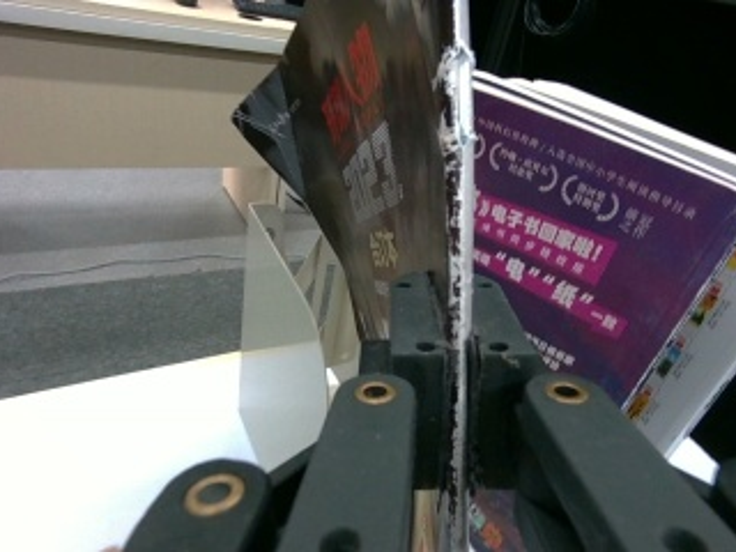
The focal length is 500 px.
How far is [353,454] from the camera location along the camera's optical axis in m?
0.059

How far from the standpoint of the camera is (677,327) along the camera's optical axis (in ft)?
0.679

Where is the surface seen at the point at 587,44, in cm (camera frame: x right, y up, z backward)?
(54.1, 57.0, -119.1)

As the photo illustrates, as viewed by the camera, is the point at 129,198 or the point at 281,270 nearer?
the point at 281,270

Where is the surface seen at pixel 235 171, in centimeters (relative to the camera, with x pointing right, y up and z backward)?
(-51.8, 41.3, -200.2)

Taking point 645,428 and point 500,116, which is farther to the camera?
point 645,428

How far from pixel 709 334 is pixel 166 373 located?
375 millimetres

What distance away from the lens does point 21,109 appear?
121.8 cm

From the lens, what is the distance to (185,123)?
1.405 metres

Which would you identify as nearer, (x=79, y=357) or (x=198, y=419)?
(x=198, y=419)

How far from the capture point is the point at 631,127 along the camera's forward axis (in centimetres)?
26.2

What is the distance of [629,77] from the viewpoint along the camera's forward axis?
3.709 feet

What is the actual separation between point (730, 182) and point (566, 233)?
71mm

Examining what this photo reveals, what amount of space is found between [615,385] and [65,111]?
4.637ft

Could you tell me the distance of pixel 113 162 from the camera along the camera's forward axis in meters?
1.384

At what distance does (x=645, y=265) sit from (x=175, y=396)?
1.096 feet

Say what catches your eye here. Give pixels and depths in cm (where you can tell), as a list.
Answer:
- pale bookend [274, 334]: 27.8 cm
- magazine [392, 182]

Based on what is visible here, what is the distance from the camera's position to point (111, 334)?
1.354m
